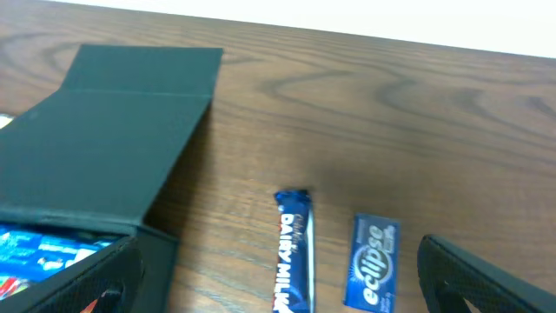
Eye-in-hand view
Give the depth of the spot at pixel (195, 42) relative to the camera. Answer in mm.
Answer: 377
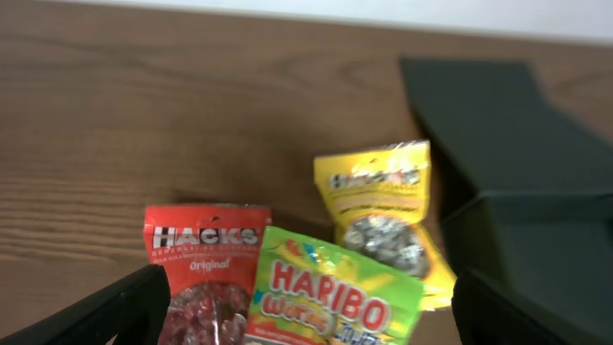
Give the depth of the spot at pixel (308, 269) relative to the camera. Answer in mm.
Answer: 266
